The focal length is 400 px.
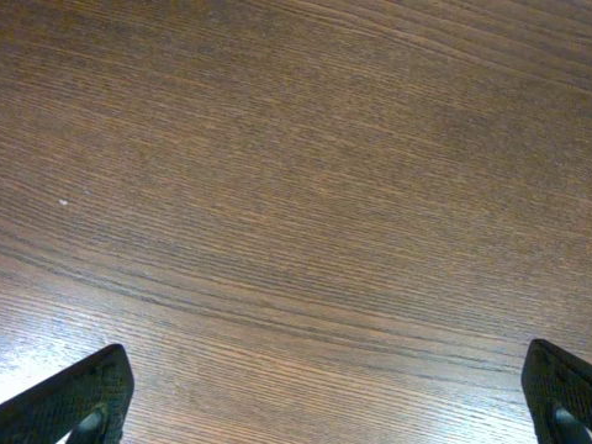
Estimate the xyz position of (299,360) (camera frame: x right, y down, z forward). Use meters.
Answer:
(0.002, 0.075, 0.217)

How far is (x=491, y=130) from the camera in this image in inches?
7.88

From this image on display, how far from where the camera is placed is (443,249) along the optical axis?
0.206m

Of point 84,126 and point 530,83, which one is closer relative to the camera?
point 530,83

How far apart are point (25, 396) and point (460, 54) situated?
216 millimetres

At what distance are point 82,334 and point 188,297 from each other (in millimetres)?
62

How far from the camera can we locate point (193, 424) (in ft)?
0.737

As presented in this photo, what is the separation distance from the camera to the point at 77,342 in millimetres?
227

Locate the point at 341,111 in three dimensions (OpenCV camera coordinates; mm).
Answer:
(24, -57, 206)

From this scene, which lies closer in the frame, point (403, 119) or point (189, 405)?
point (403, 119)

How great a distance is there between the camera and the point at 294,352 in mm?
217

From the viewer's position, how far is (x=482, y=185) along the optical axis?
0.664ft

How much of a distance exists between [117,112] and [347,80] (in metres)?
0.120

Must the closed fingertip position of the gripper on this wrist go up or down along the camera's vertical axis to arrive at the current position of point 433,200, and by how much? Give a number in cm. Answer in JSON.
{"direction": "up", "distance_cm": 4.5}

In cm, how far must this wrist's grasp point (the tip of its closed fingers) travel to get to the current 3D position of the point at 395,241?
12.4

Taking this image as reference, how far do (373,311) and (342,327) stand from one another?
1.9cm

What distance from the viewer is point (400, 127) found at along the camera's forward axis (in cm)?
20.4

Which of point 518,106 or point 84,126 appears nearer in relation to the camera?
point 518,106

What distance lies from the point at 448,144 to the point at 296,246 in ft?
0.313

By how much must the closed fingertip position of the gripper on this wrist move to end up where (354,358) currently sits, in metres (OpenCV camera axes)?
(0.025, 0.040, 0.119)

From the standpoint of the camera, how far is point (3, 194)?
8.84 inches

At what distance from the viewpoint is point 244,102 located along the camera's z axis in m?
0.210

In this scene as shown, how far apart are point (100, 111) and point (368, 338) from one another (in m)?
0.185

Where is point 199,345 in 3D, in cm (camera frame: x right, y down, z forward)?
(-5.2, 6.7, 22.1)

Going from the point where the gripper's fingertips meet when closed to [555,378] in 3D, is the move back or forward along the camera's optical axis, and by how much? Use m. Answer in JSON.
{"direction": "back", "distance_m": 0.017}
